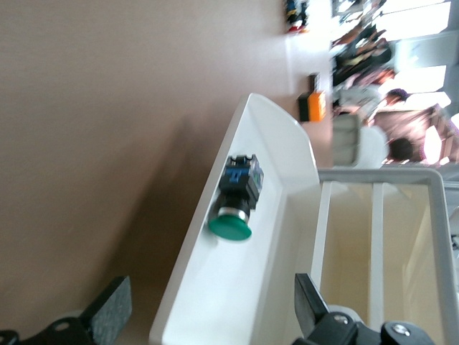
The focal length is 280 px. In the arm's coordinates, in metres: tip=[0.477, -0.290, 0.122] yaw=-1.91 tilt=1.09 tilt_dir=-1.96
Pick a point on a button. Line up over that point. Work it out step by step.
Button: at (236, 200)
Where the gripper would land: (77, 244)
Gap right in the image ~ 0.086 m
Gap up in the image ~ 0.028 m
Image right, in the arm's axes = (cos(yaw), sin(yaw)) = (cos(-1.91), sin(-1.91)) = (-0.333, -0.943)
Image up, in the arm's axes = (-sin(yaw), cos(yaw)) = (0.943, -0.333)
Move = gap right * image right + gap up * image up = 0.086 * (-0.333, -0.943) + 0.028 * (0.943, -0.333) = (-0.002, -0.090) m
New position = tip + move = (0.477, -0.290) + (-0.002, -0.090) = (0.475, -0.380) m
Distance to move = sqrt((-0.002)**2 + (-0.090)**2) = 0.090 m
Lined up before moving (within 0.02 m)? 0.090 >= 0.02, so no
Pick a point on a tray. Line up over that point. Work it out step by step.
Tray: at (215, 288)
Where the gripper would land: (77, 244)
Gap right in the image ~ 0.087 m
Gap up in the image ~ -0.064 m
Image right, in the arm's axes = (cos(yaw), sin(yaw)) = (cos(-1.91), sin(-1.91)) = (-0.333, -0.943)
Image up, in the arm's axes = (-sin(yaw), cos(yaw)) = (0.943, -0.333)
Move = gap right * image right + gap up * image up = 0.087 * (-0.333, -0.943) + (-0.064) * (0.943, -0.333) = (-0.089, -0.061) m
New position = tip + move = (0.477, -0.290) + (-0.089, -0.061) = (0.388, -0.351) m
Distance to move = sqrt((-0.089)**2 + (-0.061)**2) = 0.108 m
Lined up before moving (within 0.02 m)? 0.108 >= 0.02, so no
